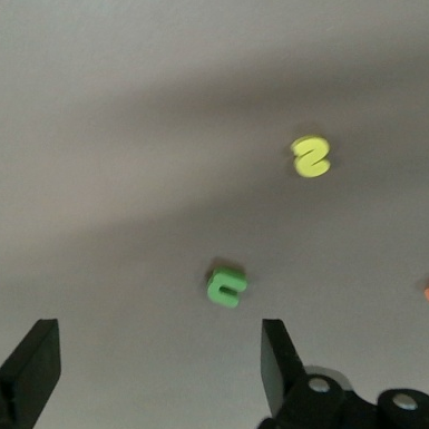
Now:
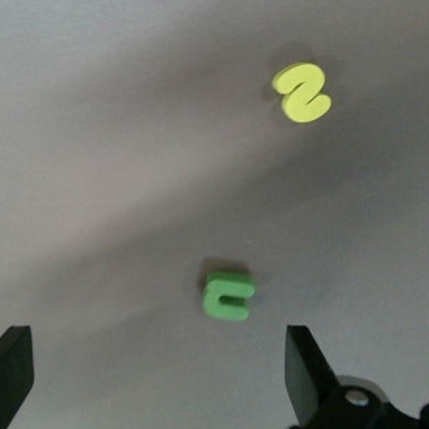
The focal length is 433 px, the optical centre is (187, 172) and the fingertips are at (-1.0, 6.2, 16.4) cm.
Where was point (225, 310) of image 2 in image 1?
[222, 297]
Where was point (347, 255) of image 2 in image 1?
[317, 275]
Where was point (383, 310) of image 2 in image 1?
[336, 320]
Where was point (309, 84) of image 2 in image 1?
[317, 151]
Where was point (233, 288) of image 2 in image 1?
[231, 282]
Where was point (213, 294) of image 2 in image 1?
[216, 284]
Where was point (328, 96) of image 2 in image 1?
[328, 162]
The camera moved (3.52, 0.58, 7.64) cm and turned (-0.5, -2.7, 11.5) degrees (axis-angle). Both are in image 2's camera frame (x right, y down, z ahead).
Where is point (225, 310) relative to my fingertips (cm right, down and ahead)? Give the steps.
Match in image 1: (222, 297)
Lens distortion: small
With the camera's turn undone = (222, 297) rotated by (0.5, 2.7, -11.5) degrees = (266, 282)
Disparity in x = 266 - 225 = 41 px
Pixels from centre = 266 - 187 = 79 px
Depth = (focal length * move right - pixels from centre * move ahead) / disparity = (433 * 3.52 - 79 * 7.64) / 41 = (1524.16 - 603.56) / 41 = 920.6 / 41 = 22.5 cm
Right of the camera = (x - centre x) * depth / focal length = (225 - 187) * 22.5 / 433 = 2.0 cm
Down from the camera = (y - centre y) * depth / focal length = (310 - 172) * 22.5 / 433 = 7.2 cm
From the fingertips = (right, down, depth) - fingertips = (2.0, 7.2, 22.5) - (-1.0, 6.2, 16.4) = (3.0, 1.0, 6.1) cm
Would the fingertips close on that exact spot? no
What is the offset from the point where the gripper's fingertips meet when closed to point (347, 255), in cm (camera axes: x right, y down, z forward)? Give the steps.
Match in image 1: (317, 275)
Lens distortion: small
With the camera's turn undone = (317, 275) rotated by (0.5, 2.7, -11.5) degrees = (357, 242)
Disparity in y = 242 - 255 = -13 px
Pixels from centre = 242 - 172 = 70 px
Depth = (focal length * move down - pixels from centre * move ahead) / disparity = (433 * 0.58 - 70 * 7.64) / (-13) = (251.14 - 534.8) / (-13) = -283.66 / (-13) = 21.8 cm
Right of the camera = (x - centre x) * depth / focal length = (347 - 187) * 21.8 / 433 = 8.1 cm
Down from the camera = (y - centre y) * depth / focal length = (255 - 172) * 21.8 / 433 = 4.2 cm
From the fingertips = (right, down, depth) - fingertips = (8.1, 4.2, 21.8) - (-1.0, 6.2, 16.4) = (9.1, -2.0, 5.4) cm
Would the fingertips close on that exact spot? no
